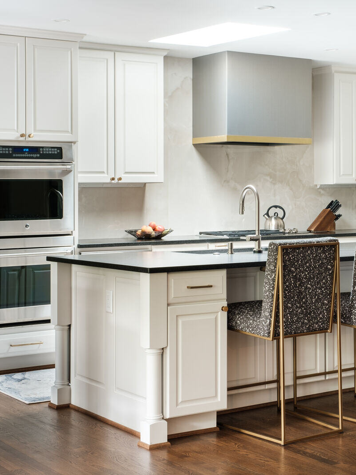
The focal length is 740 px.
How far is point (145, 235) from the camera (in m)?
5.688
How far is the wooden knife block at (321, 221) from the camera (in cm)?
685.9
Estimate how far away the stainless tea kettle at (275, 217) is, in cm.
657.0
